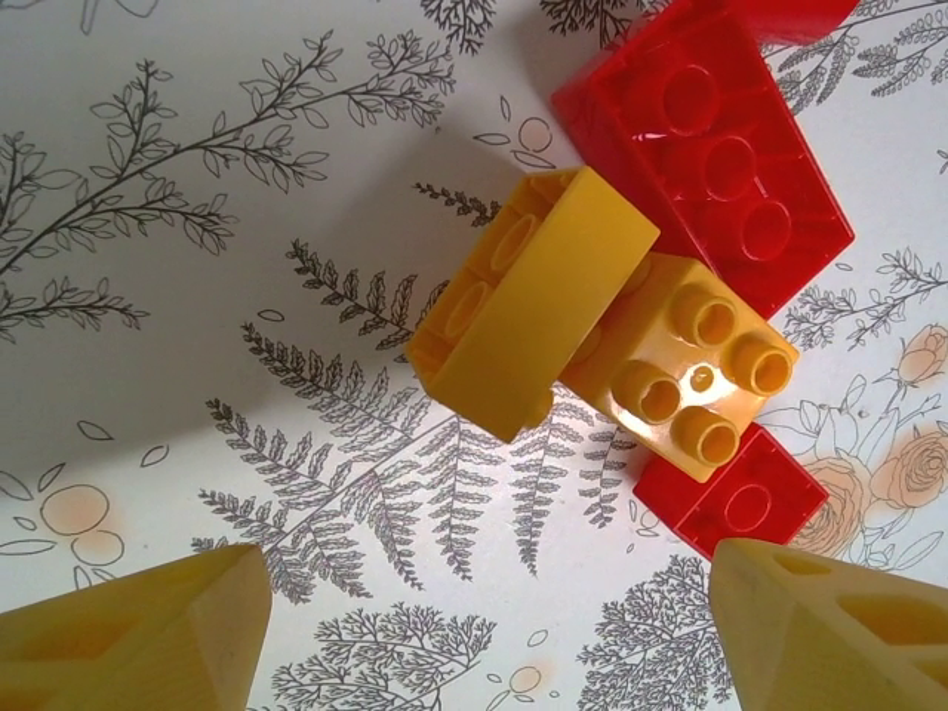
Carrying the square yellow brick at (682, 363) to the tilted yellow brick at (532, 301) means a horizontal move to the left in the frame.
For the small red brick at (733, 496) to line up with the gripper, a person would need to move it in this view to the left.
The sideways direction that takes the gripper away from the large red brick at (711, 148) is left.
